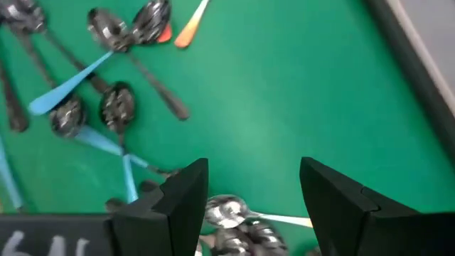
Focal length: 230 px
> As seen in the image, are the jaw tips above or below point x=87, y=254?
The jaw tips appear above point x=87, y=254 in the image.
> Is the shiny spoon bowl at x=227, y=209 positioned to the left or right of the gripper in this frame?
Left, no doubt.
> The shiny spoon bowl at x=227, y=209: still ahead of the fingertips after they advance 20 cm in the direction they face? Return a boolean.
false
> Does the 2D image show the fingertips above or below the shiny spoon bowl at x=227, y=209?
The fingertips appear above the shiny spoon bowl at x=227, y=209 in the 2D image.
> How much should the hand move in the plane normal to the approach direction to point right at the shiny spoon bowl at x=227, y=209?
Shift 1.5 cm left and 10.8 cm down.
